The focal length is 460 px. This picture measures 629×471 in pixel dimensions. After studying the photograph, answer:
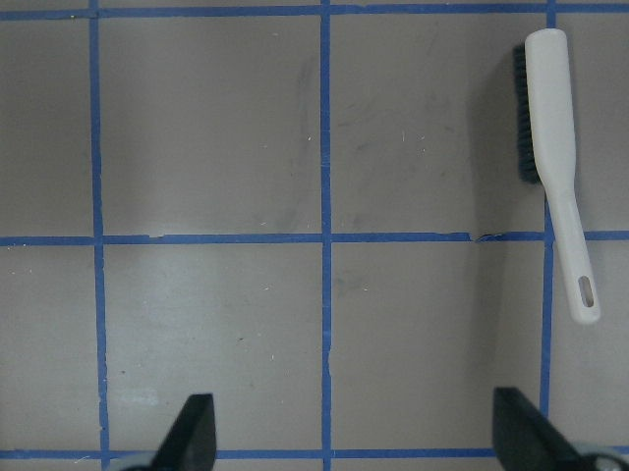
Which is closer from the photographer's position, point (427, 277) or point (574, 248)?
point (574, 248)

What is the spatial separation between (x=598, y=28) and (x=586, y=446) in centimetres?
45.0

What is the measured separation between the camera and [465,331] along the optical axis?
49.3 centimetres

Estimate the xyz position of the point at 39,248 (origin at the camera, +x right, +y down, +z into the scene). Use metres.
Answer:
(-0.296, 0.012, 0.488)

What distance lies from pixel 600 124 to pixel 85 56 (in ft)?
1.793

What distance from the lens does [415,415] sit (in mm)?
499

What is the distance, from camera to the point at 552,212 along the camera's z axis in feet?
1.412

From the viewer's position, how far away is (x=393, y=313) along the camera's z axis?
49.2cm

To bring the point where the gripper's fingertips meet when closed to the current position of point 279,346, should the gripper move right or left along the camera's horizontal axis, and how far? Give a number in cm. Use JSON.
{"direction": "left", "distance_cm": 5.1}

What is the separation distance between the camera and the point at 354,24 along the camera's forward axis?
47.3 centimetres

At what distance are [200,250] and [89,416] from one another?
22.1 centimetres

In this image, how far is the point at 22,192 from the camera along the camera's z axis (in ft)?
1.588

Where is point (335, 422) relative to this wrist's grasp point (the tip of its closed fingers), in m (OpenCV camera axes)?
(0.010, 0.145, 0.339)

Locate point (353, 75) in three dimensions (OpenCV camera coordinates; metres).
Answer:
(0.039, -0.170, 0.477)

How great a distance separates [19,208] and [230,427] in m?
0.328

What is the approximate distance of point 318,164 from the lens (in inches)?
19.00

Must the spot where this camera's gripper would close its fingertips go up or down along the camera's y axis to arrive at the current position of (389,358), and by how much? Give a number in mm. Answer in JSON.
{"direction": "down", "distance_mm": 74}

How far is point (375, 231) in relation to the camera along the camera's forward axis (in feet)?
1.597

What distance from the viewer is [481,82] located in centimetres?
47.7

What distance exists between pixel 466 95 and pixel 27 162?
46.9 cm

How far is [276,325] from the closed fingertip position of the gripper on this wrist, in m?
0.339

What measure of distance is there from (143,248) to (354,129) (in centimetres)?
25.8

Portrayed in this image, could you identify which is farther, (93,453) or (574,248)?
(93,453)

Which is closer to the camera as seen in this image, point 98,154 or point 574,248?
point 574,248

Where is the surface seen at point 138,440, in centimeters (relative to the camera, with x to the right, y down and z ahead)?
(-19.5, 22.4, 50.1)
